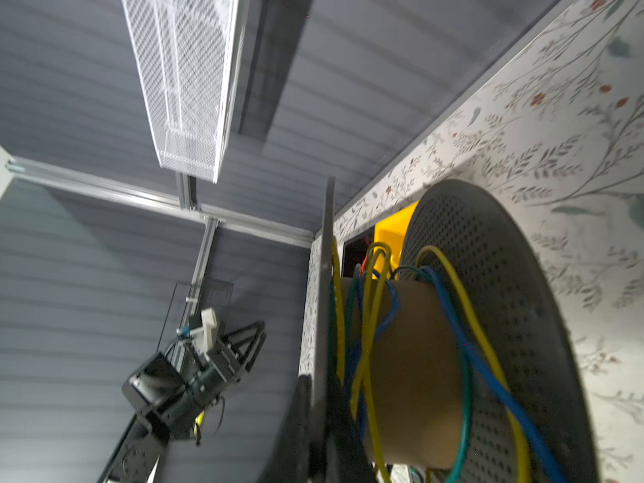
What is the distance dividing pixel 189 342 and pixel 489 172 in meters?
0.572

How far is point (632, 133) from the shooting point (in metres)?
0.238

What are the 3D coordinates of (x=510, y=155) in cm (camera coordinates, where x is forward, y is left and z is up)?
(34.1, -23.6, 10.1)

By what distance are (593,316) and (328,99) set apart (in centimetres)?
46.5

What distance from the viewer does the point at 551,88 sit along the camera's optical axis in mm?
309

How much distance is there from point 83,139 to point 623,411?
1012mm

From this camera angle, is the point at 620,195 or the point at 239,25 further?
the point at 239,25

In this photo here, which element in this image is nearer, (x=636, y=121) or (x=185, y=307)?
(x=636, y=121)

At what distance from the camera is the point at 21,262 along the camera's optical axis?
29.02 inches

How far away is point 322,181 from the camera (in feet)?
2.477

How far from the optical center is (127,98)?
1.771 feet

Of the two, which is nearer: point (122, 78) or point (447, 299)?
point (447, 299)

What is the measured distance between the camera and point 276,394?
35.32 inches

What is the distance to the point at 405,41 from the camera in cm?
40.0

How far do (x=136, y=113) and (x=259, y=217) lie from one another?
1.603ft

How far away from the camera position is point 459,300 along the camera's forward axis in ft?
0.431

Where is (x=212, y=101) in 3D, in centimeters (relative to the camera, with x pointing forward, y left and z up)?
(36.8, 15.1, 18.0)

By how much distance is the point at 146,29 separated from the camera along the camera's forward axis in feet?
0.956

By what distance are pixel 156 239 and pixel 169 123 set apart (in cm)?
59.1

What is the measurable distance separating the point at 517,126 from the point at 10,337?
1.156 metres

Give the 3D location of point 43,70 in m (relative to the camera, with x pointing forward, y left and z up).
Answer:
(0.494, 0.519, 0.299)

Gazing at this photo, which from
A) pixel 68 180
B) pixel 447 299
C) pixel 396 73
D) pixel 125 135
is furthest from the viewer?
pixel 68 180

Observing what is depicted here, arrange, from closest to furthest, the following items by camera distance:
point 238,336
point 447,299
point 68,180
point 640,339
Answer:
point 447,299 → point 640,339 → point 238,336 → point 68,180
